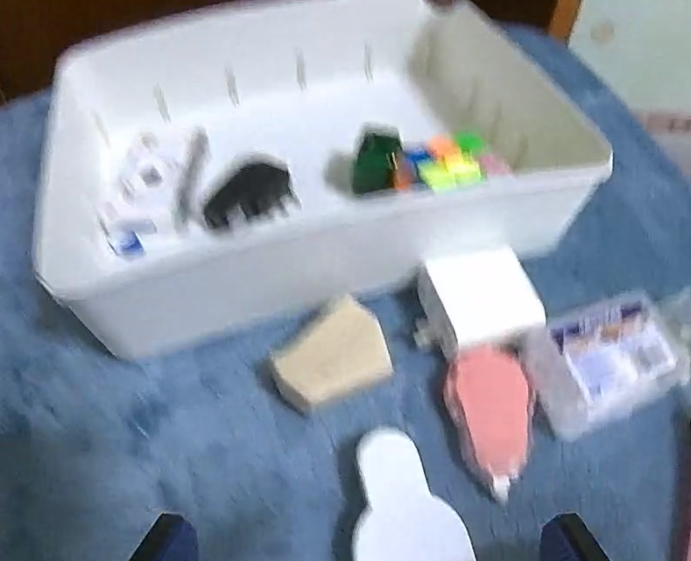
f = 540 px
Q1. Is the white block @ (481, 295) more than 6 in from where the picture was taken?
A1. Yes.

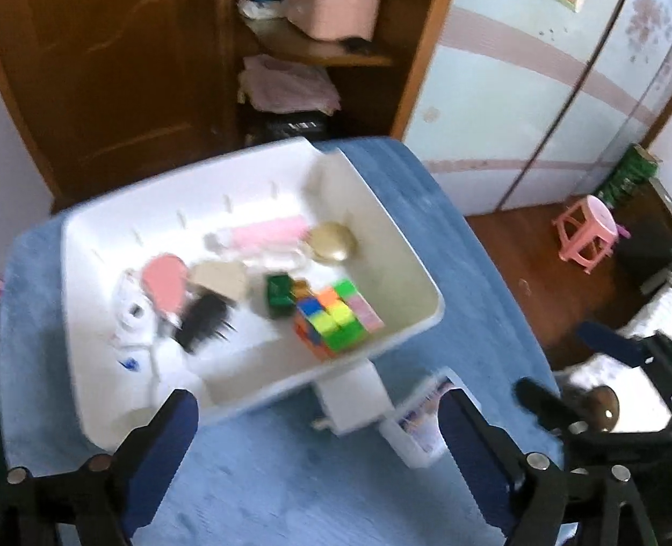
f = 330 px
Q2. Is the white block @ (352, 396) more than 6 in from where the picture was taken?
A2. Yes.

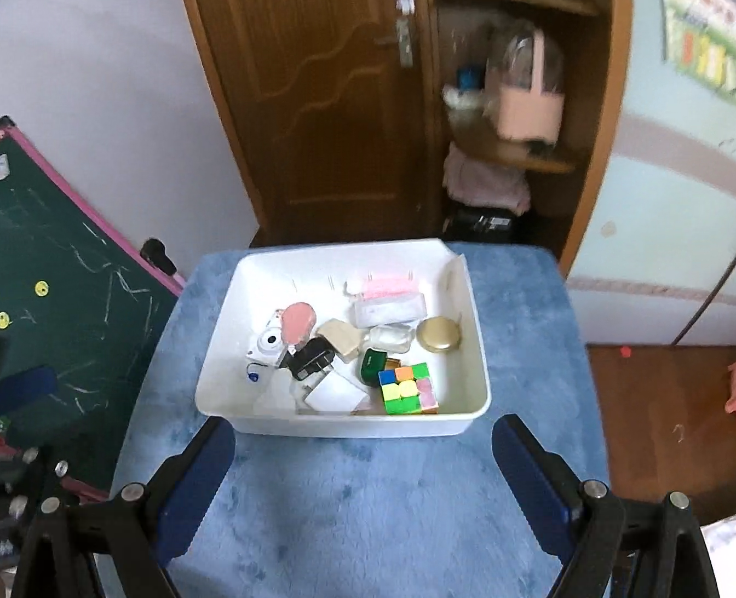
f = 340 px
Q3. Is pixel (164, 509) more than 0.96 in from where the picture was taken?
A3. Yes.

